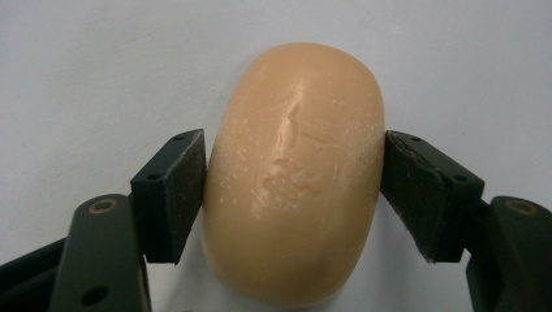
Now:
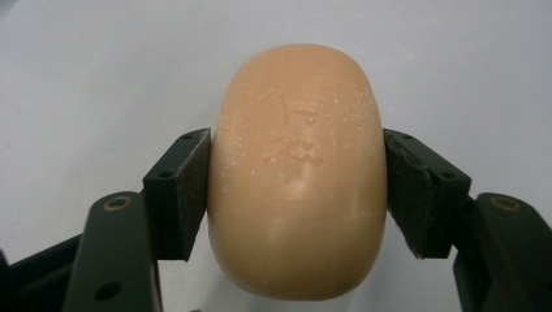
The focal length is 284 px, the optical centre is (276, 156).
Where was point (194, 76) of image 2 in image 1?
[134, 51]
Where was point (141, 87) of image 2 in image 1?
[66, 64]
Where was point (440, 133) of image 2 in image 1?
[429, 120]
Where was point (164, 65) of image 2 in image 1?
[97, 37]
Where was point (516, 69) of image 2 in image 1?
[514, 46]
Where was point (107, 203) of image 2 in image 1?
on the gripper
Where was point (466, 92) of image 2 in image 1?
[458, 73]
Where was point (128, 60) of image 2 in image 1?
[50, 30]
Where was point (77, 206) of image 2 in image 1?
out of view
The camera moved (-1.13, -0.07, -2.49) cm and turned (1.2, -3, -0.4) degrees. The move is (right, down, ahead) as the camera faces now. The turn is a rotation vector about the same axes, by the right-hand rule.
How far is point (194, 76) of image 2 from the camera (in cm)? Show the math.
Match in image 1: (134, 51)
Lens distortion: small
Corrected for the turn = (134, 51) rotated by (-1.2, 3, 0.4) degrees = (154, 59)
Disparity in x = 154 - 194 = -40 px
Pixels from centre = 154 - 276 = -122 px
Depth = (focal length × move right - pixels from centre × move ahead) / disparity = (284 × (-1.13) - (-122) × (-2.49)) / (-40) = (-320.92 - 303.78) / (-40) = -624.7 / (-40) = 15.6 cm
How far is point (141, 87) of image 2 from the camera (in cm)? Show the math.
Match in image 1: (66, 64)
Lens distortion: small
Corrected for the turn = (66, 64) rotated by (-1.2, 3, 0.4) degrees = (90, 72)
Disparity in x = 90 - 141 = -51 px
Pixels from centre = 90 - 276 = -186 px
Depth = (focal length × move right - pixels from centre × move ahead) / disparity = (284 × (-1.13) - (-186) × (-2.49)) / (-51) = (-320.92 - 463.14) / (-51) = -784.06 / (-51) = 15.4 cm
